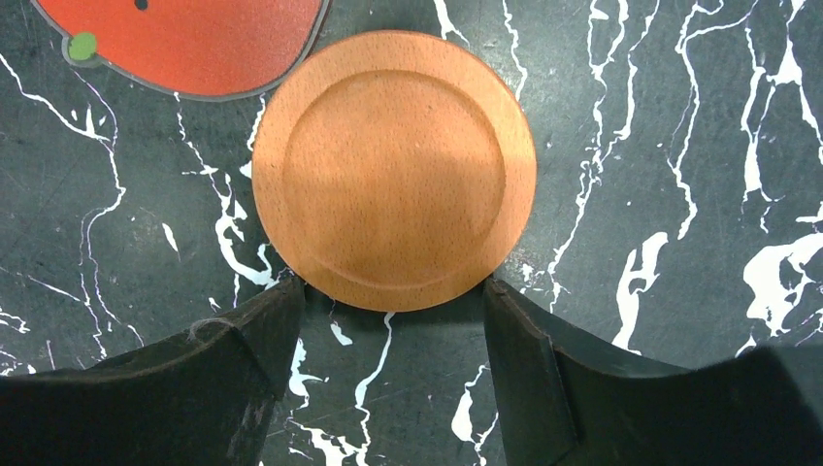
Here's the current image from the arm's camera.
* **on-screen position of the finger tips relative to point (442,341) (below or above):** above
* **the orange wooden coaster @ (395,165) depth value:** 12.9 centimeters
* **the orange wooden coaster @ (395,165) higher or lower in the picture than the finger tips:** higher
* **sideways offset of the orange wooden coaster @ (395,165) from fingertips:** right by 0.3 centimeters
